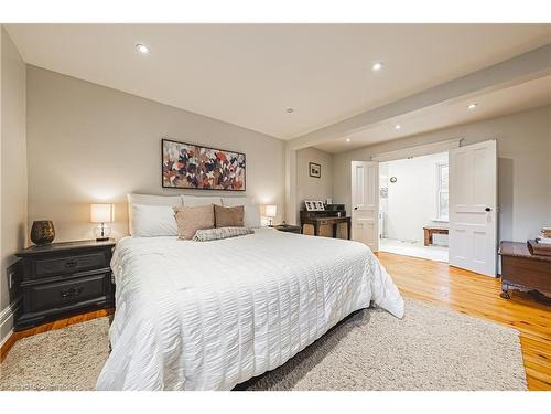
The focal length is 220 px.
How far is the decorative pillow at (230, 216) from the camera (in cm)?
266.8
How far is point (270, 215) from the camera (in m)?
3.852
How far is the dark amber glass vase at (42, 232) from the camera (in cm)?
205.3
